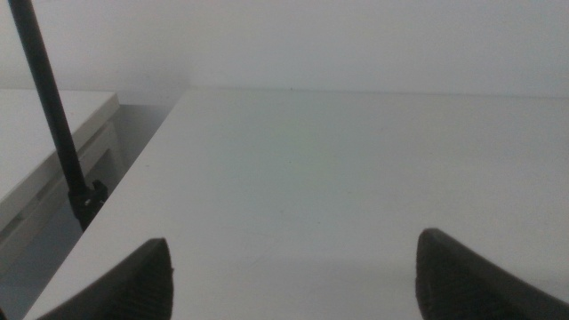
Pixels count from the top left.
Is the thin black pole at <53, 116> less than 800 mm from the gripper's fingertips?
Yes.
